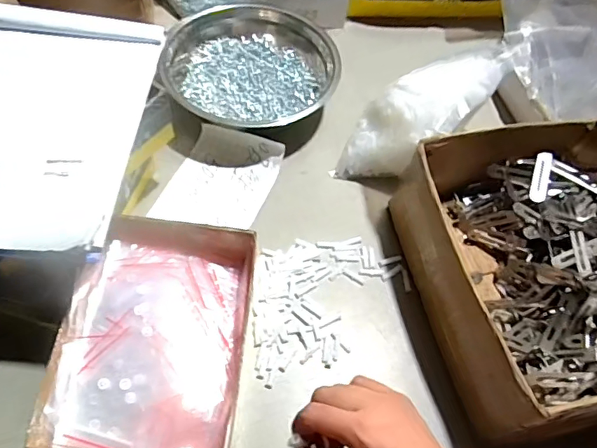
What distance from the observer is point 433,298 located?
575mm

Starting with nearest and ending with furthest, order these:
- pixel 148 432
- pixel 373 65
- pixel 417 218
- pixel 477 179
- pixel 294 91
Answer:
1. pixel 148 432
2. pixel 417 218
3. pixel 477 179
4. pixel 294 91
5. pixel 373 65

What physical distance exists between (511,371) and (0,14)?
0.653 metres

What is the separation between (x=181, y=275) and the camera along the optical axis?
1.751 feet

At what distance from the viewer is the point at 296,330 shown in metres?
0.565

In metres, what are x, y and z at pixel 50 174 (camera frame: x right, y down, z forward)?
(-0.235, -0.047, 0.463)

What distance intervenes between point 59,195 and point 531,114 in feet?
2.075

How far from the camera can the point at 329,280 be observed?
23.98 inches

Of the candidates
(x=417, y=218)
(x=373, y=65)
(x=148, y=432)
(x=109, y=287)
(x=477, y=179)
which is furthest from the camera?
(x=373, y=65)

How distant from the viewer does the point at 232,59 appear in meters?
0.775

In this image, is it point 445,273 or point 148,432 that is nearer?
point 148,432

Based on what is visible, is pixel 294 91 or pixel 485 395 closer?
pixel 485 395

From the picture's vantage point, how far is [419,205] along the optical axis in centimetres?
57.4

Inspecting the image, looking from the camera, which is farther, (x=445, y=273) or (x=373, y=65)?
(x=373, y=65)

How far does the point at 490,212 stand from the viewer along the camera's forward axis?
26.07 inches

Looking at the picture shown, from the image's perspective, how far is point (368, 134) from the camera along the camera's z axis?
675 mm

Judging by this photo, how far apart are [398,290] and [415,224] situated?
0.082m

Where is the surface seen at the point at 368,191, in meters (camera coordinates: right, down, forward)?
(0.094, -0.043, 0.689)

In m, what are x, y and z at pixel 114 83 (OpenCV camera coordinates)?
(-0.199, -0.152, 0.535)

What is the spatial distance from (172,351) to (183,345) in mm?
13

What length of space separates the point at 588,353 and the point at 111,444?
488mm

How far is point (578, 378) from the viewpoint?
52.4 cm

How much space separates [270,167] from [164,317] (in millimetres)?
273
